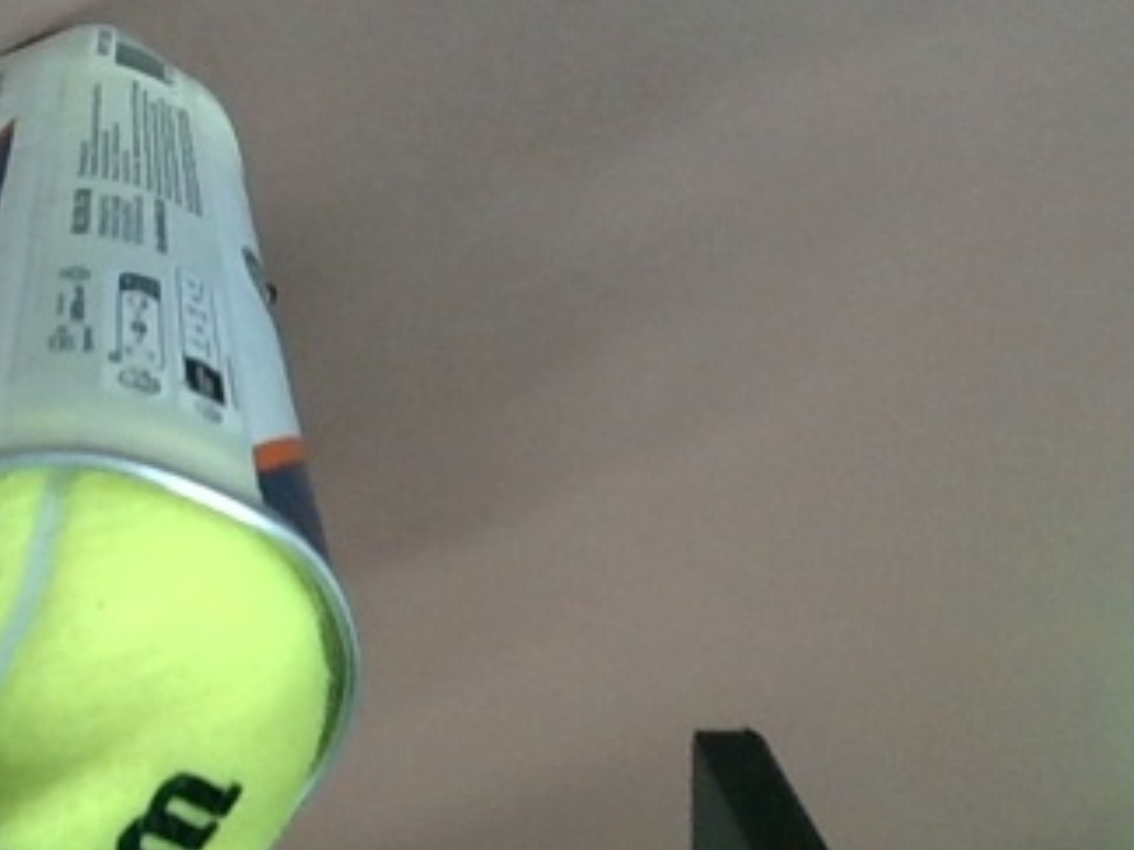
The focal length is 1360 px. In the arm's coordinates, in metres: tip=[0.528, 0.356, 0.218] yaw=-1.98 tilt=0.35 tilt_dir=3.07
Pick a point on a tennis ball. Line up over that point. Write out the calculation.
Tennis ball: at (85, 662)
Spot straight below the gripper: (296, 755)
Gap right in the picture ≈ -0.023 m
Gap up in the picture ≈ 0.018 m
Picture right, in the arm's axes = (cos(yaw), sin(yaw)) = (cos(-1.98), sin(-1.98)) = (-0.398, -0.917)
Picture up, in the arm's axes = (-sin(yaw), cos(yaw)) = (0.917, -0.398)
Move = gap right × picture right + gap up × picture up = -0.023 × (-0.398, -0.917) + 0.018 × (0.917, -0.398) = (0.026, 0.014) m
Goal = tip + move = (0.528, 0.356) + (0.026, 0.014) = (0.554, 0.370) m
Length of the move = √(0.026² + 0.014²) = 0.030 m
Already lined up (within 0.02 m)? 0.030 ≥ 0.02, so no
